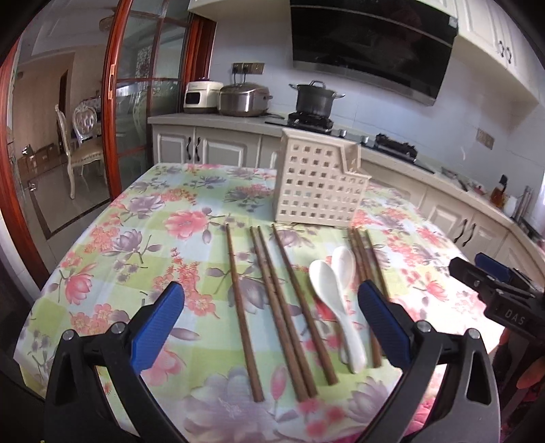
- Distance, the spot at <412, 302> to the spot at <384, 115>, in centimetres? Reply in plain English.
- That's roughly 125.4 cm.
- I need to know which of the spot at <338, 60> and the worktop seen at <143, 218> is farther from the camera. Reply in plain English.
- That's the spot at <338, 60>.
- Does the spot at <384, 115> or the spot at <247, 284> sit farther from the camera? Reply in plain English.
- Looks like the spot at <384, 115>.
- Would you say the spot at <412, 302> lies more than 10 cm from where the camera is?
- Yep.
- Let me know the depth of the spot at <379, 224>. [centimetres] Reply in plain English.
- 41.6 cm or so.
